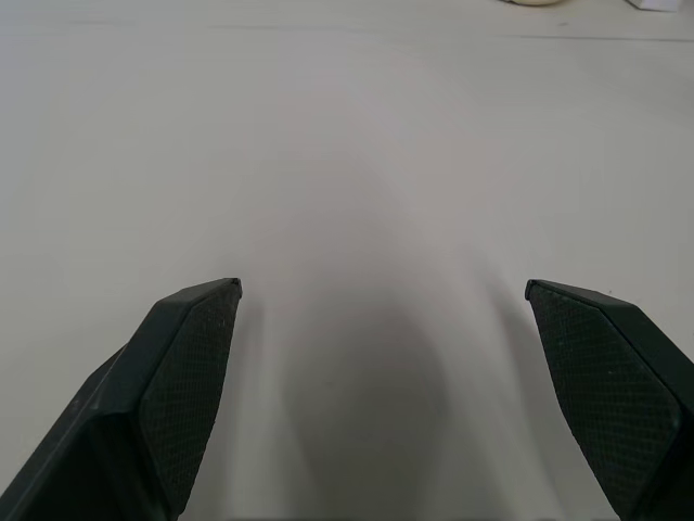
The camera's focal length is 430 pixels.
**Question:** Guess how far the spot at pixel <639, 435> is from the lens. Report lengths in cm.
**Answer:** The camera is 6.2 centimeters from the spot at pixel <639, 435>.

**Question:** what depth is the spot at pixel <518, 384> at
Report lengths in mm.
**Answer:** Its depth is about 112 millimeters.

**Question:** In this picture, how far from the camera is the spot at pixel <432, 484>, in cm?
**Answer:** About 9.5 centimeters from the camera.

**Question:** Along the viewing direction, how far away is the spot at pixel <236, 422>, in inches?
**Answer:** Depth: 4.0 inches.

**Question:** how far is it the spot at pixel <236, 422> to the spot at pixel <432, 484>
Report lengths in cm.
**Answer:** Around 4.7 centimeters.

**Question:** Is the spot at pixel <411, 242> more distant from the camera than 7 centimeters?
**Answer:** Yes

